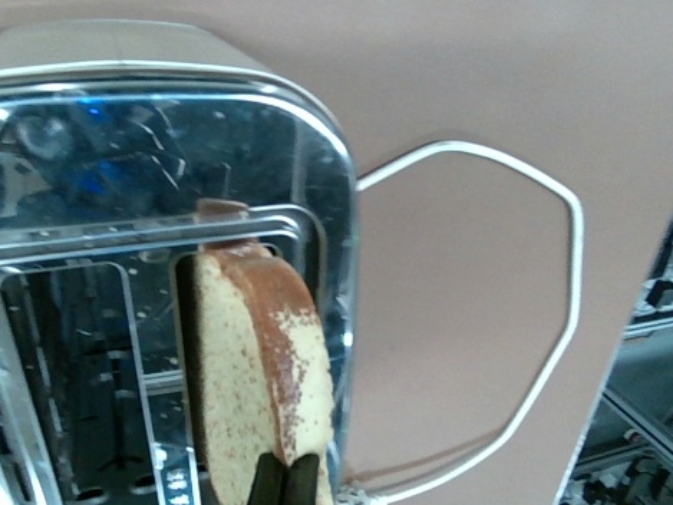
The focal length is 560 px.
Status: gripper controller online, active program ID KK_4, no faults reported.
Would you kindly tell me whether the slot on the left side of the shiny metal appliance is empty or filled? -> The slot on the left appears to be empty.
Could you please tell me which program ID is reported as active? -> The active program ID is KK_4.
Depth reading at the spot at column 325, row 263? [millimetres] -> 202
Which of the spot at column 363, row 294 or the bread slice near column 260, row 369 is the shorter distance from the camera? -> bread slice near column 260, row 369
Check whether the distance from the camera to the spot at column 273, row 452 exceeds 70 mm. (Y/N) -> Y
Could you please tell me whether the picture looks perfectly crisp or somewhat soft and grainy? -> The picture looks somewhat soft and grainy.
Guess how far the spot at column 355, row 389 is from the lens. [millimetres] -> 487
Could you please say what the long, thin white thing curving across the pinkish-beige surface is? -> A power cord
